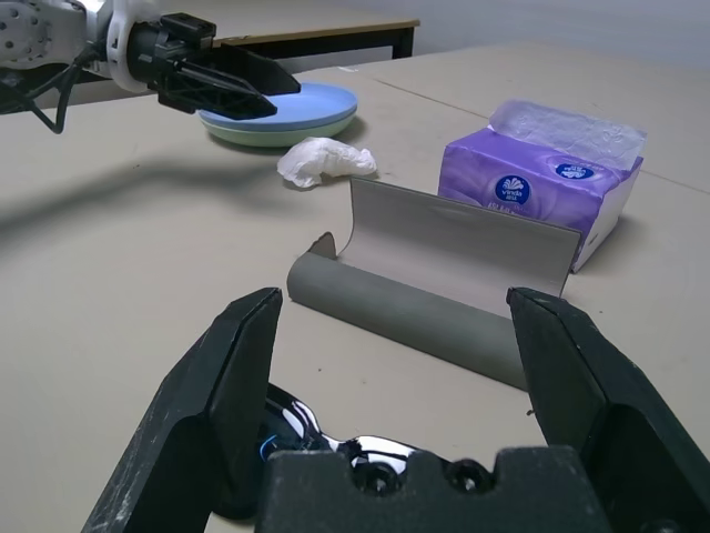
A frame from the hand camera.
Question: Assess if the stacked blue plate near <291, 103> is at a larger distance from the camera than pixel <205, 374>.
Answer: yes

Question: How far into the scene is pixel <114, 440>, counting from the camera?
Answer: Maybe 19.8 cm.

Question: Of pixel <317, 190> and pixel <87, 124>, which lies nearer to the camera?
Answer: Pretty sure it's pixel <317, 190>.

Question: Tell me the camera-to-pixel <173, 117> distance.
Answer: 57.3 cm or so.

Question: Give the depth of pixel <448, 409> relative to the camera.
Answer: 21.9 cm or so.

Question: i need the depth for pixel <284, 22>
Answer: Somewhere near 133.1 cm.

